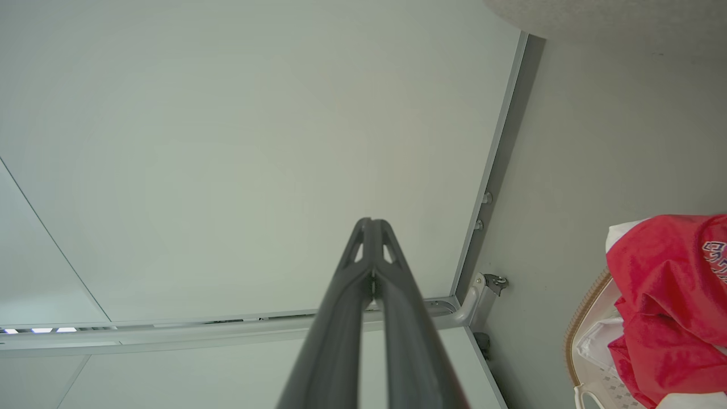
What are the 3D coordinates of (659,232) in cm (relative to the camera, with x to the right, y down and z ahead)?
(29.3, 2.8, 26.0)

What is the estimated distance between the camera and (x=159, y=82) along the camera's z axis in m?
0.49

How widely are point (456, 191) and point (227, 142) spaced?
1.875 feet

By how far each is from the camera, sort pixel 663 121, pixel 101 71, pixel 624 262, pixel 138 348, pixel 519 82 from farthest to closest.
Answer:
pixel 138 348
pixel 519 82
pixel 101 71
pixel 663 121
pixel 624 262

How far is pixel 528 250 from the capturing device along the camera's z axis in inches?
26.22

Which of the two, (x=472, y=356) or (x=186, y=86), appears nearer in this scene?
(x=186, y=86)

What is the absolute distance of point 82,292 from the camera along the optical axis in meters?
0.68

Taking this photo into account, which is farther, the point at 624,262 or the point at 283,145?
the point at 283,145

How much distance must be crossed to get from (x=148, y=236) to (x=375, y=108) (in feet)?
2.00

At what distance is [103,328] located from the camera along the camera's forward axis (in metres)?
0.74

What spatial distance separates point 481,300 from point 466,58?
0.65 meters

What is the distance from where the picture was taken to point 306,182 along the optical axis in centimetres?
65.4

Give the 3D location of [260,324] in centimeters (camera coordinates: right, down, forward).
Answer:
(-30.4, 36.2, 81.9)

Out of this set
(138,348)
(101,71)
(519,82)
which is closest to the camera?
(101,71)

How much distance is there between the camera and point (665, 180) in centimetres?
36.5

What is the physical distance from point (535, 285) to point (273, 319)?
733 mm

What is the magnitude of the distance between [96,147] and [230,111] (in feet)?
0.91

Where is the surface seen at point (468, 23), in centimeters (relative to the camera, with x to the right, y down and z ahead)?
(21.1, -36.0, 54.4)

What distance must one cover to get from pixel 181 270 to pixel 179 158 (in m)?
0.32

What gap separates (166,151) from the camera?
55.3cm

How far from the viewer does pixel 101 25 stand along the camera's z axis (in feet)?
1.41

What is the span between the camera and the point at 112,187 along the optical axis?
22.52 inches
